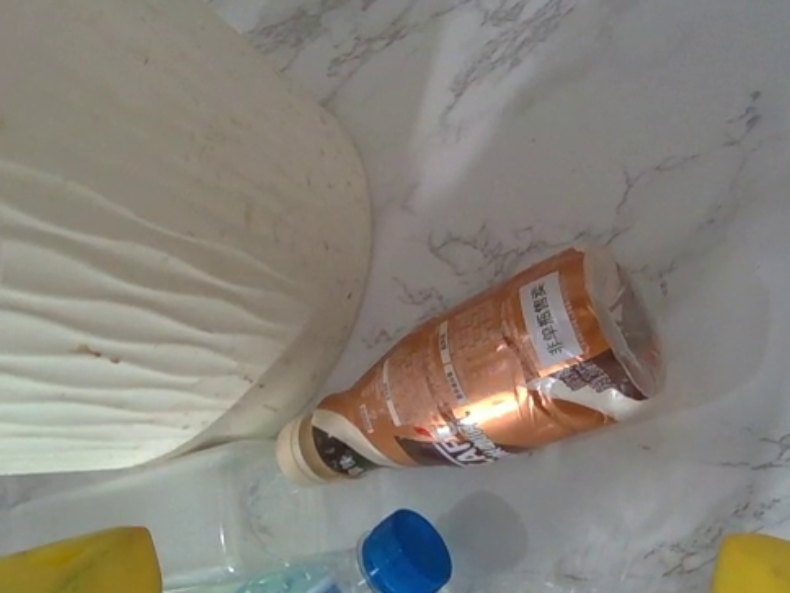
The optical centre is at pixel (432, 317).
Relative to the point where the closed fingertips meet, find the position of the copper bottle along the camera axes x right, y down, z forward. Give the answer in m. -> 0.016, -0.021, 0.114
